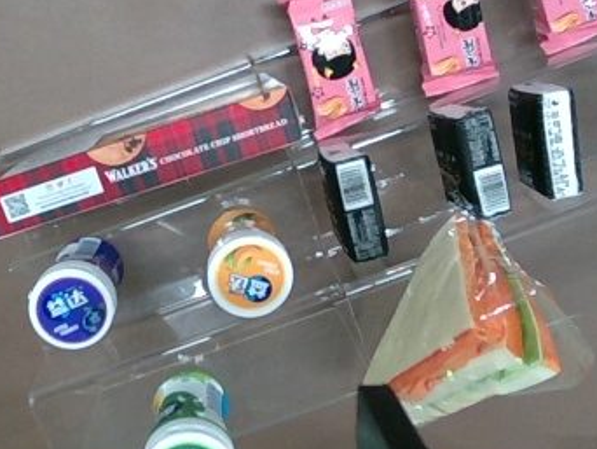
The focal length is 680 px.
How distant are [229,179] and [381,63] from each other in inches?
6.46

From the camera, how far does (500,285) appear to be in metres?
0.411

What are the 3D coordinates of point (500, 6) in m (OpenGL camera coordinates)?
(0.171, 0.187, -0.584)

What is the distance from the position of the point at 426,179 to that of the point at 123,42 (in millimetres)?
287

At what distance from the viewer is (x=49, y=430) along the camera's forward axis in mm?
462

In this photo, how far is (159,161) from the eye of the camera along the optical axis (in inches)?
18.32

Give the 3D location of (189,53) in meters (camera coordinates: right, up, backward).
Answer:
(-0.093, 0.146, -0.558)

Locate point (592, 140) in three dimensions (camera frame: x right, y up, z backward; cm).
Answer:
(25.6, 7.5, -62.3)

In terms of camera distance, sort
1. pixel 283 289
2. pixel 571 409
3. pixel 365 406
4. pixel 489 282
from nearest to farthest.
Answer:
pixel 365 406
pixel 489 282
pixel 283 289
pixel 571 409

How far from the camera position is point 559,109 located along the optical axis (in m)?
0.462

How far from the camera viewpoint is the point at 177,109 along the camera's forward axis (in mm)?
558

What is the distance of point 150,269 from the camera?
582mm

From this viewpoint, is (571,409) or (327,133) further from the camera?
(571,409)

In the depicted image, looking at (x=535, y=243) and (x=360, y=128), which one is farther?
(x=535, y=243)

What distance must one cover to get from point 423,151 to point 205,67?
20.1 centimetres

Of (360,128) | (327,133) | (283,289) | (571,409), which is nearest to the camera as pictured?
(283,289)

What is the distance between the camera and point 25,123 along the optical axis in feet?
1.811

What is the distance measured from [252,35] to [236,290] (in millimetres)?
239

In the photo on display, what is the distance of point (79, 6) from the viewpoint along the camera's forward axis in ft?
1.756

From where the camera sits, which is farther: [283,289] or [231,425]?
[231,425]

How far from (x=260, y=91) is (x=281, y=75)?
0.074 meters

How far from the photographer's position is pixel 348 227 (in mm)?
465

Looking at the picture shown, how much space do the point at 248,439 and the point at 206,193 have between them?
0.247 meters
